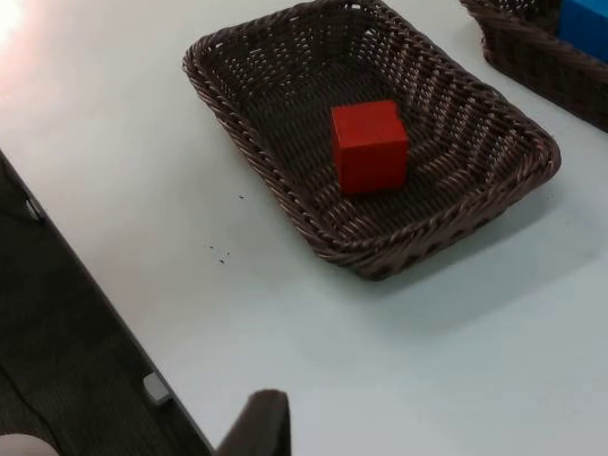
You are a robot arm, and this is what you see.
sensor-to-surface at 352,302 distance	47.8 centimetres
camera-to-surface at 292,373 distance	44.1 centimetres
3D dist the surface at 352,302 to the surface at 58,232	23.7 centimetres
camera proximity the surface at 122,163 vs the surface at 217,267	the surface at 217,267
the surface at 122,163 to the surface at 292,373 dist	25.8 centimetres
